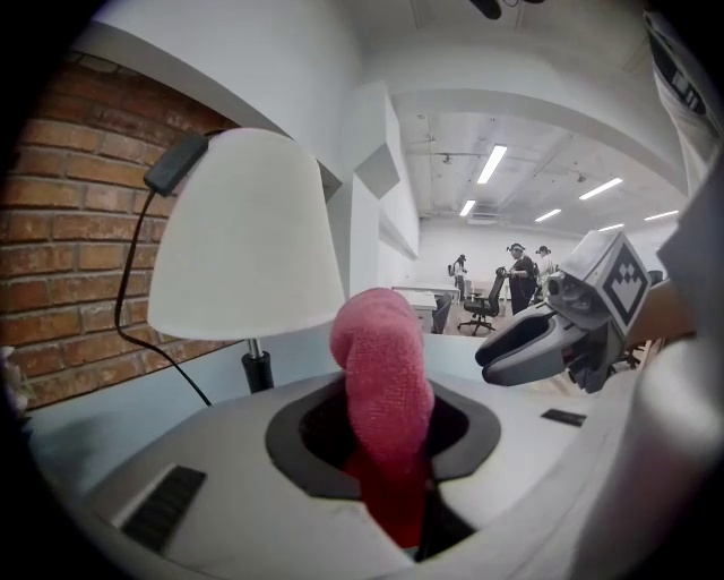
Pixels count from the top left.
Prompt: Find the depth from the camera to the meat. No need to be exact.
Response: I can't spot any meat.

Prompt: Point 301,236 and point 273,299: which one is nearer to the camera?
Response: point 273,299

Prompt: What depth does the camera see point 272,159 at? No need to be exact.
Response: around 10 centimeters

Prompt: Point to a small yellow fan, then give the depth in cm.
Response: I don't see any small yellow fan in this image.

